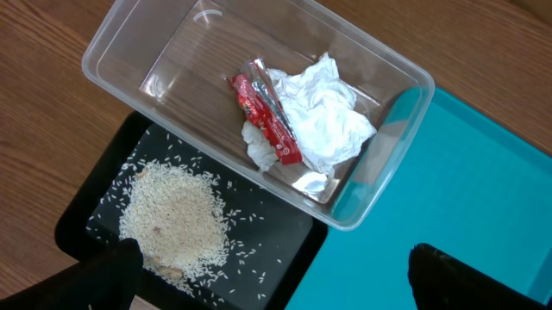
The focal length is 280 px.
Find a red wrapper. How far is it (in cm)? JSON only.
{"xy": [250, 84], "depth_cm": 32.2}
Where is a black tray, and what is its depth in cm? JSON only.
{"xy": [290, 233], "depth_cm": 36.2}
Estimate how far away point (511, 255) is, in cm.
37.7
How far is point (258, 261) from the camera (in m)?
0.357
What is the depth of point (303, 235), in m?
0.364
